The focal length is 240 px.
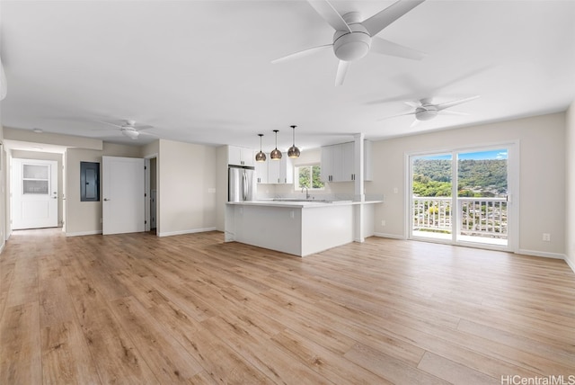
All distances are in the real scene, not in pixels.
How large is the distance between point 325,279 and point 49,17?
11.7 feet

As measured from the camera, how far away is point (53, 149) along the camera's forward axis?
6.70m

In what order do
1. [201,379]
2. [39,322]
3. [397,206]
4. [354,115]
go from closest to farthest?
[201,379] → [39,322] → [354,115] → [397,206]

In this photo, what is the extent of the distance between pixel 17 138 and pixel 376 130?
779 centimetres

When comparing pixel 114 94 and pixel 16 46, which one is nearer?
pixel 16 46

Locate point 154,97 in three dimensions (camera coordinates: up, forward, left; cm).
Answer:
(135, 346, 189)

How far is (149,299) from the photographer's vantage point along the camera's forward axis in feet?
8.27

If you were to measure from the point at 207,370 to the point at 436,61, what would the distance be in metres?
3.32

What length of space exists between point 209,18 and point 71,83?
2273 millimetres

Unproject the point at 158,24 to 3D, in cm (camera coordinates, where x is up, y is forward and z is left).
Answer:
(133, 193, 102)

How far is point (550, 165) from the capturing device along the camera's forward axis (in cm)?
414

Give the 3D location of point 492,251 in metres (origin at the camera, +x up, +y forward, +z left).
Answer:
(-1.11, 4.60, -3.89)

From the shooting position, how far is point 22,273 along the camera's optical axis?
11.1ft

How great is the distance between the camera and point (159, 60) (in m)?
2.47

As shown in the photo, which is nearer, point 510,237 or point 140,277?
point 140,277

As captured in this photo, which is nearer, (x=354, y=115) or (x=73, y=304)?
(x=73, y=304)

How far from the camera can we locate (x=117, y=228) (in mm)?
6664

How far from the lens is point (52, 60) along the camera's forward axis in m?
2.43

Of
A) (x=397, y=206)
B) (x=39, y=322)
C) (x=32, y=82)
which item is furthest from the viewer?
(x=397, y=206)

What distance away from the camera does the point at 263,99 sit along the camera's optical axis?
3.55m

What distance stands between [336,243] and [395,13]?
13.5ft

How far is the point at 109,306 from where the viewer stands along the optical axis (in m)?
2.37

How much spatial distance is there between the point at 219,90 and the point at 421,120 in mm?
3001
